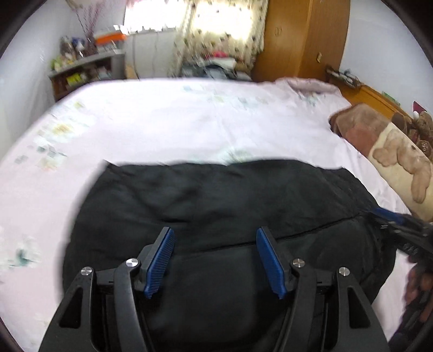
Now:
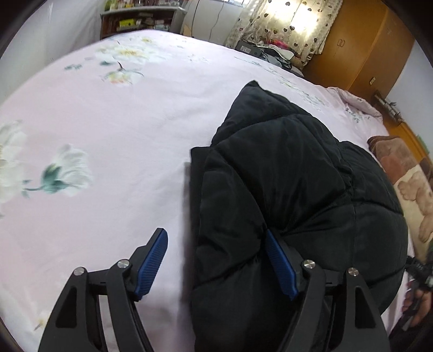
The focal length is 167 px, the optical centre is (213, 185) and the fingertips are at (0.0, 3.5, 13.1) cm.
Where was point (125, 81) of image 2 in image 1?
[52, 167]
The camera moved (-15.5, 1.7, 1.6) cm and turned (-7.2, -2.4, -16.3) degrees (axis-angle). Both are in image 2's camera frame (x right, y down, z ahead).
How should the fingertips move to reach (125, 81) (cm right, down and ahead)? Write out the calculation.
In image 1: (52, 167)
Lens distortion: too large to triangulate
Depth ≈ 20.9 cm
Right of the camera ≈ -14.8 cm
Down from the camera ≈ -17.5 cm
Offset = (right, down, depth) - fingertips = (-14.8, -17.5, 20.9) - (0.0, 3.5, 13.1) = (-14.8, -21.0, 7.8) cm
Is that point where the fingertips would close? no
